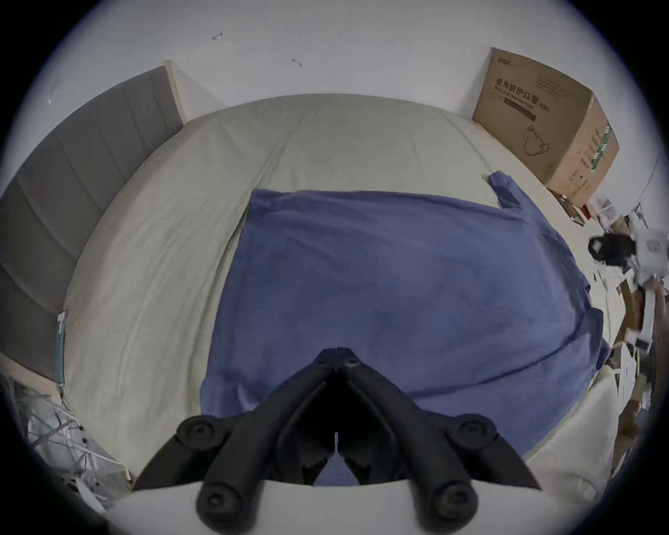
[request] Pick the farther one: the spot at pixel <383, 168> or the spot at pixel <218, 299>.
[reply] The spot at pixel <383, 168>.
